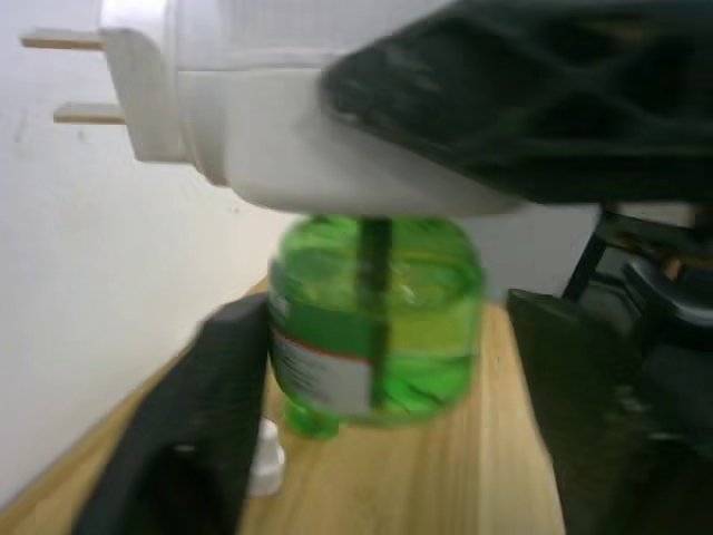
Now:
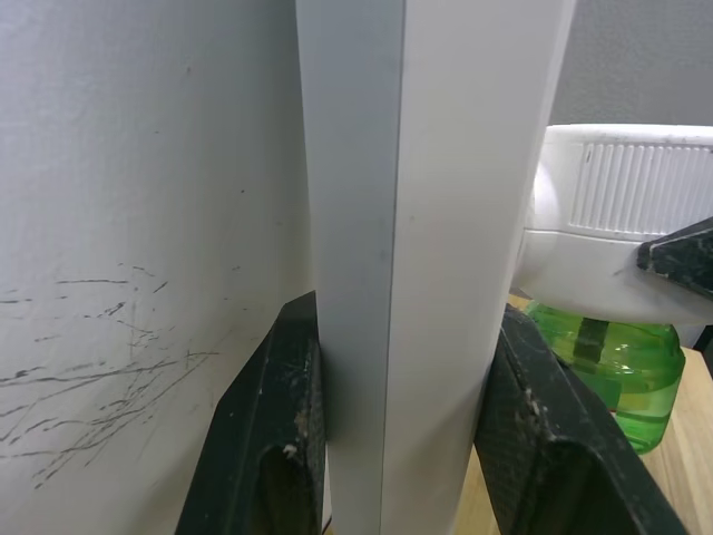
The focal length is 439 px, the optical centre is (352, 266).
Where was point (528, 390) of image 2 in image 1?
moved
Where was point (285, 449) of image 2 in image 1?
moved
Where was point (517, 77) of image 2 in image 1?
out of view
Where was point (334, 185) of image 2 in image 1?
out of view
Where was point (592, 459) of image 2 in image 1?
on the gripper
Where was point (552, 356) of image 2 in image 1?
on the gripper
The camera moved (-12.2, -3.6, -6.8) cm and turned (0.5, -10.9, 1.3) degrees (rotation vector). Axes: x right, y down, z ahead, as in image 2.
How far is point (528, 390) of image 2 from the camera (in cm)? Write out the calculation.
Same point in image 1: it moved, so can't triangulate
Estimated depth ~ 6.1 cm
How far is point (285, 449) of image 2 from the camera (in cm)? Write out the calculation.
Same point in image 1: it moved, so can't triangulate
Estimated depth ~ 5.7 cm
